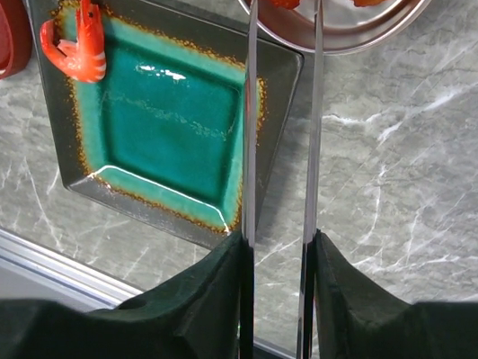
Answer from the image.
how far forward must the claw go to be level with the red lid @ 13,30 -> 197mm.
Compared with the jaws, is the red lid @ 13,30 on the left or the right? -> Left.
